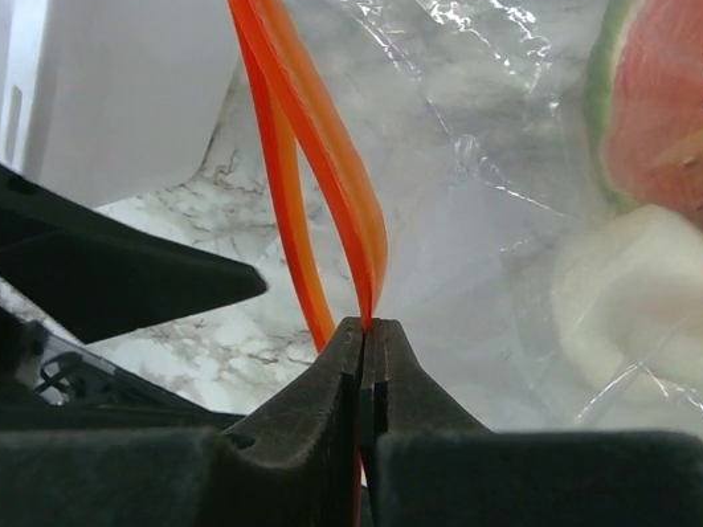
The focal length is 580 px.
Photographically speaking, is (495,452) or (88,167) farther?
(88,167)

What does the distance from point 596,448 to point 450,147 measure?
272 mm

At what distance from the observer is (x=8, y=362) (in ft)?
0.679

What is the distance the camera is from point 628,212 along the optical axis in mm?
219

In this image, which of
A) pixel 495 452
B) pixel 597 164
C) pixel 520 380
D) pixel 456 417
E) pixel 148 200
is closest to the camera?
pixel 495 452

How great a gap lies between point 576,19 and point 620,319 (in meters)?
0.130

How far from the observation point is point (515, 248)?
0.284 meters

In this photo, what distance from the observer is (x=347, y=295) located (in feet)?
1.174

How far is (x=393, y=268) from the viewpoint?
33.3cm

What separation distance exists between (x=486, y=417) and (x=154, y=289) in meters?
0.203

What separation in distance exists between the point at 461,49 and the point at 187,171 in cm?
21.1

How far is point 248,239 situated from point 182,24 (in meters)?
0.143

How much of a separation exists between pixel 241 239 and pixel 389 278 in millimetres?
124

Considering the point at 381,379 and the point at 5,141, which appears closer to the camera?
the point at 381,379

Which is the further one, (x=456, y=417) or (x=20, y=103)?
(x=20, y=103)

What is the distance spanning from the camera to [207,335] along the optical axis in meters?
0.460

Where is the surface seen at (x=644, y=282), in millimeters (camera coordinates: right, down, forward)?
(112, 7, 211)

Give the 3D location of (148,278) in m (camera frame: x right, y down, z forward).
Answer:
(-0.066, 0.005, 0.195)

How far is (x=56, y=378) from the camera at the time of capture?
0.596 m

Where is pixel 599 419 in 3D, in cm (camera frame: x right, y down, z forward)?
(12.2, 7.7, 27.4)

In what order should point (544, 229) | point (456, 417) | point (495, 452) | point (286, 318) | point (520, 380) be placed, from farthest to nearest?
point (286, 318) → point (520, 380) → point (544, 229) → point (456, 417) → point (495, 452)

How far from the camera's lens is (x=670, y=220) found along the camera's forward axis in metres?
0.203

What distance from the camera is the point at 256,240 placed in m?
0.399
